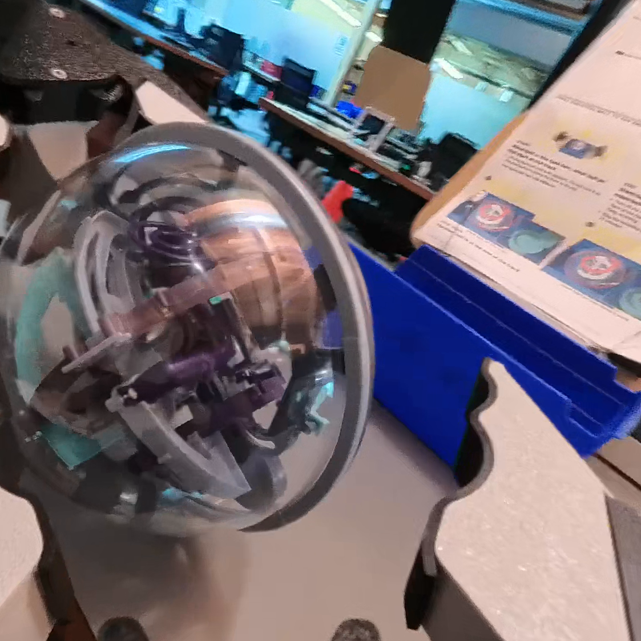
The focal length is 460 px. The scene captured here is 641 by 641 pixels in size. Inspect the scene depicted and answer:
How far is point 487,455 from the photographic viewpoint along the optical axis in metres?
0.092

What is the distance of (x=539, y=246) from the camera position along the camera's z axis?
0.598 metres

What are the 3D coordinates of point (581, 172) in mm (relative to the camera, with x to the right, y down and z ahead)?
(285, -160, 621)

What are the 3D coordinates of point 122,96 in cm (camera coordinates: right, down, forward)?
(-9.5, -10.3, 21.6)

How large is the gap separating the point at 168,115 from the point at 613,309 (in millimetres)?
502

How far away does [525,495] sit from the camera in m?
0.084

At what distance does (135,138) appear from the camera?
168 mm

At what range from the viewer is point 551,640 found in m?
0.060

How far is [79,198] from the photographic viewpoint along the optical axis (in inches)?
5.54

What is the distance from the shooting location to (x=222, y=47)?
13.968 ft

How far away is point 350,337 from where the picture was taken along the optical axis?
0.463ft

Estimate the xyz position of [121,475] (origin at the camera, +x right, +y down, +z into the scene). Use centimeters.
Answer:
(-6.2, 4.8, 12.8)

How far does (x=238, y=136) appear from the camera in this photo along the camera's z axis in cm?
15.5
